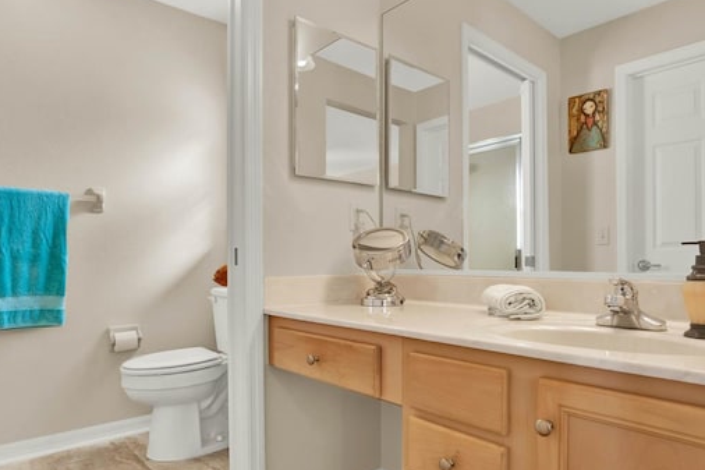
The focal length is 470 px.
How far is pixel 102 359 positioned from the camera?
2.52m

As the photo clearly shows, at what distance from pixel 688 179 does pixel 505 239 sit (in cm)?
55

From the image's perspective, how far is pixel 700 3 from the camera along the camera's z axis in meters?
1.23

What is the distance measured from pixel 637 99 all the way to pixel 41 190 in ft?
8.46

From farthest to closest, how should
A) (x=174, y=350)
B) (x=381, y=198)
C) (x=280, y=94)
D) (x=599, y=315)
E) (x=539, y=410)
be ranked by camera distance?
(x=174, y=350) → (x=381, y=198) → (x=280, y=94) → (x=599, y=315) → (x=539, y=410)

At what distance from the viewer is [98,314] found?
2.51m

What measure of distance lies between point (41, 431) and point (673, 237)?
282 cm

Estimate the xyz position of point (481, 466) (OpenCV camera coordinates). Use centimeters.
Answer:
(26, 47, 92)

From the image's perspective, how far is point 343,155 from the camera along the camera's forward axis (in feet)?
6.13

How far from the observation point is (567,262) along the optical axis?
1431mm

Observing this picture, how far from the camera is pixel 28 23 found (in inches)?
93.2

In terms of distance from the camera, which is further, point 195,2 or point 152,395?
point 195,2

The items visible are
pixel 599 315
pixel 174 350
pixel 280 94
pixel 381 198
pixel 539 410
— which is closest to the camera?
pixel 539 410

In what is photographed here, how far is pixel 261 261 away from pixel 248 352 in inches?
12.1

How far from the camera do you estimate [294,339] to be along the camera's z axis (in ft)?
4.82

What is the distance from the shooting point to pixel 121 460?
219 cm

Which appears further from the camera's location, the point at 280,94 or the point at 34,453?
the point at 34,453

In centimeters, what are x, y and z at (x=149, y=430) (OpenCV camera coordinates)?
(-105, 101, 235)

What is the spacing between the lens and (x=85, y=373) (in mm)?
2453

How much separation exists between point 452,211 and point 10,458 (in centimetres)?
239

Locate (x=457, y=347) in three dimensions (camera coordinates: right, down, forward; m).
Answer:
(0.23, 0.24, 0.99)

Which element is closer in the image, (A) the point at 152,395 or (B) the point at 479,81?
(B) the point at 479,81

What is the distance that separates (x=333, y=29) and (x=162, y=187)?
150 cm
